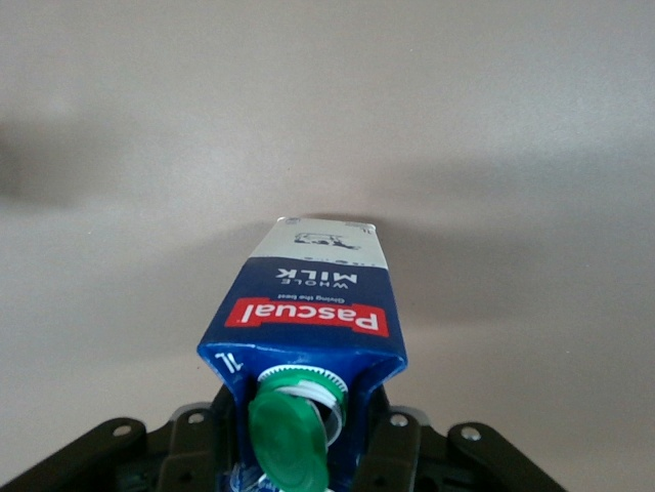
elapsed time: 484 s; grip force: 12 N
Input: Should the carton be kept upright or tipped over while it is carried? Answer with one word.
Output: Upright
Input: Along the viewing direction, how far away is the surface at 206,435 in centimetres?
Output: 10.7 centimetres
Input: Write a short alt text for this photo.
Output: A blue and white Pascual milk carton sits between the black jaws of a gripper above a plain pale surface.
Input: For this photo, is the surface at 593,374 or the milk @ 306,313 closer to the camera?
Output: The milk @ 306,313
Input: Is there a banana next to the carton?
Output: No, there is no banana in view.
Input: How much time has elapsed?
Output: The elapsed time is 484 s.
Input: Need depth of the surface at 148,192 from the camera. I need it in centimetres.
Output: 35.1 centimetres
